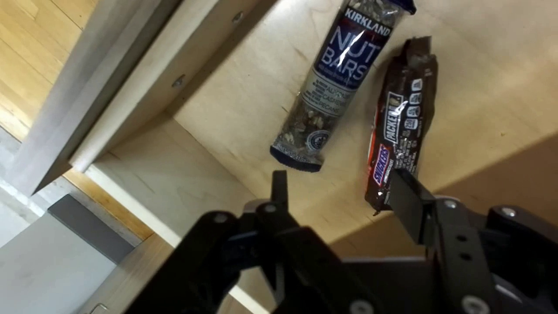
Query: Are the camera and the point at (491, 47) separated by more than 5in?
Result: Yes.
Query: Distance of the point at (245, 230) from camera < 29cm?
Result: Yes.
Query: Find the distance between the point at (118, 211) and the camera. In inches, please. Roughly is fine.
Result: Around 66in.
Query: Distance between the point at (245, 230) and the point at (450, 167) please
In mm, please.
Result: Approximately 194mm.
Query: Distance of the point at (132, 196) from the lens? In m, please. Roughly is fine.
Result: It's 0.22m away.
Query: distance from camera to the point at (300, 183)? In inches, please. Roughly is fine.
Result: Somewhere near 12in.
